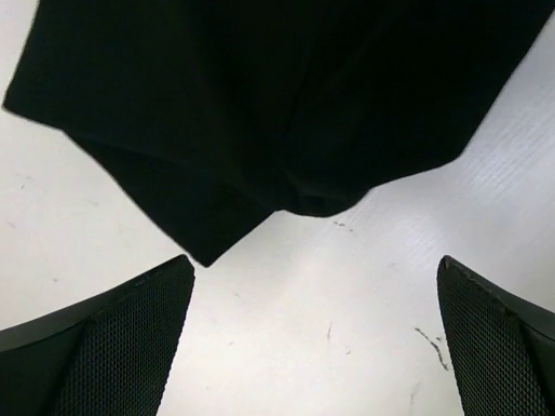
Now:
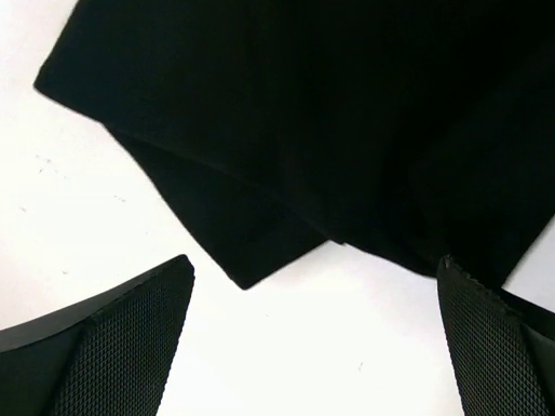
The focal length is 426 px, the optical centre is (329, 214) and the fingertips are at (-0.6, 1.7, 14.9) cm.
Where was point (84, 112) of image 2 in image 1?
[47, 122]
